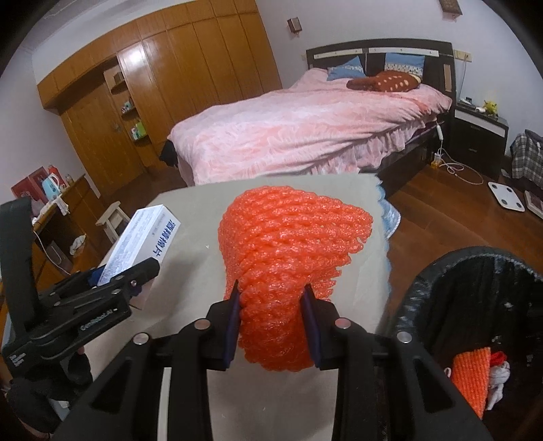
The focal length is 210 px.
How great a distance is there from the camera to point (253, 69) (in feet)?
8.568

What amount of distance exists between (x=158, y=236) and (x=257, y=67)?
3.634 metres

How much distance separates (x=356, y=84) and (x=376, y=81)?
0.184m

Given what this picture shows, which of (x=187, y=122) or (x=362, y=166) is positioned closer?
(x=362, y=166)

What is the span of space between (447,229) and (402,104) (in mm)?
686

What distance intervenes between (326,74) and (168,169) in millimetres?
2421

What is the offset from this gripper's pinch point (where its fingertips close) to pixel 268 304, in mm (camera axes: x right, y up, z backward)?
(-2, 2, 34)

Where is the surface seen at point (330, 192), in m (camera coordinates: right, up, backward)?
(0.099, 0.067, -0.342)

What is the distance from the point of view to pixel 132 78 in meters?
1.767

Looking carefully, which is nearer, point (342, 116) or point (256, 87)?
point (342, 116)

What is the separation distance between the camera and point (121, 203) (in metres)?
2.326

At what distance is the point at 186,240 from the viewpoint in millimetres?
346

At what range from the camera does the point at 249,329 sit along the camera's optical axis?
9.3 cm

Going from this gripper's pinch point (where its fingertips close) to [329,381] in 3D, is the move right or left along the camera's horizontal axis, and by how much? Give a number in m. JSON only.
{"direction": "right", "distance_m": 0.049}

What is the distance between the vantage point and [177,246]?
0.339m

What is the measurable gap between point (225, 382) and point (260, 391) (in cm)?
3.7

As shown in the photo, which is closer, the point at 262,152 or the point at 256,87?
the point at 262,152

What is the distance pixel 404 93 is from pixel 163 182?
2623 mm

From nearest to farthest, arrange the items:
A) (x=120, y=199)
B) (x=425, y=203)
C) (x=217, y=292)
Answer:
1. (x=217, y=292)
2. (x=425, y=203)
3. (x=120, y=199)

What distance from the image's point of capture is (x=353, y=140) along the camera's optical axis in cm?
69.6

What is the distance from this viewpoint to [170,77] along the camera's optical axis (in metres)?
2.062

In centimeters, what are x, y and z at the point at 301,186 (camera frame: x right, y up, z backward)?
(5.4, 8.4, -37.5)

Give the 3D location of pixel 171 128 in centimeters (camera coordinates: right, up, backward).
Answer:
(-145.7, 148.9, -250.1)

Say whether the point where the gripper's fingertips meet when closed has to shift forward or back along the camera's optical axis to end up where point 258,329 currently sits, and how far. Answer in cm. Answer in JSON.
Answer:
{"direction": "back", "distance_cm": 3.8}

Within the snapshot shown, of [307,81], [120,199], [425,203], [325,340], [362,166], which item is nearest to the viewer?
[325,340]

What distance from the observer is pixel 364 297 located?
0.193 meters

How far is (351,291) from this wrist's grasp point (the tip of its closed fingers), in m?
0.114
